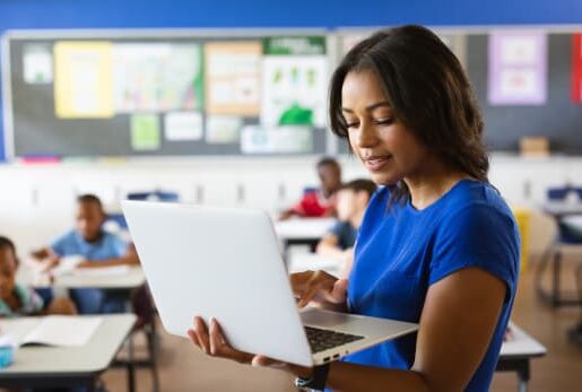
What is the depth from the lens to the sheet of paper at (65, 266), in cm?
403.9
